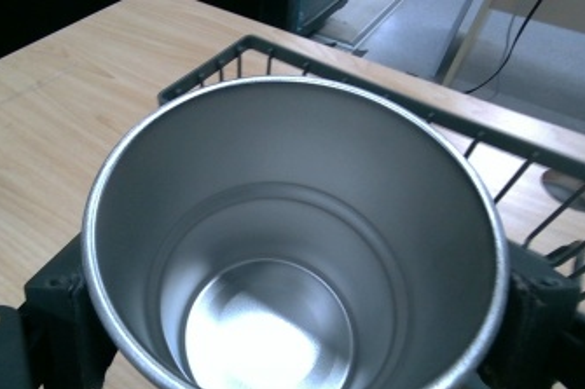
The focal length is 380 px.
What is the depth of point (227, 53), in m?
0.240
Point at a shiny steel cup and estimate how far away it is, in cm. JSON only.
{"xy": [295, 255], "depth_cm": 13.2}
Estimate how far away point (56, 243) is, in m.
0.270
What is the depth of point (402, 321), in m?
0.089
